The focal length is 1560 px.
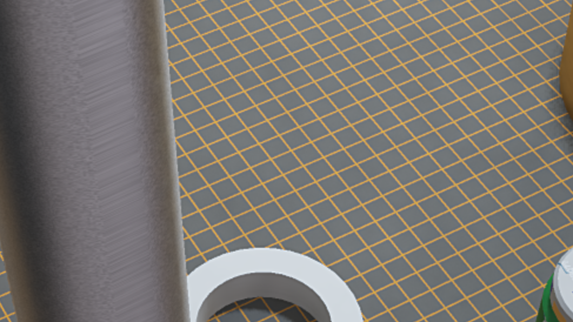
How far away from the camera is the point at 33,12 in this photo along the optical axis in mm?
323

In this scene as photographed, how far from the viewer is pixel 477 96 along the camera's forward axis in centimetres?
102.1

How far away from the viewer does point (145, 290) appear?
39.9 cm

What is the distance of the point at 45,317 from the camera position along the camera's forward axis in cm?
40.3

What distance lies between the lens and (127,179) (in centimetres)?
36.7

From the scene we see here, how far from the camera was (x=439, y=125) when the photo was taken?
1.003 m

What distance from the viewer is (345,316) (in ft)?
2.858

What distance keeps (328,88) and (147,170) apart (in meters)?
0.655

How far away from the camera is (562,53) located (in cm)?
102.3

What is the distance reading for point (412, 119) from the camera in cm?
100.6

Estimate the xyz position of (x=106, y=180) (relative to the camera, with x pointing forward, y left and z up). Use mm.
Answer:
(363, 42, -5)

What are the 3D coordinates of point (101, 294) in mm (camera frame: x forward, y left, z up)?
(392, 47, -34)

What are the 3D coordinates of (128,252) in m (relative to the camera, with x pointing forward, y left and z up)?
(0.385, 0.039, -0.023)
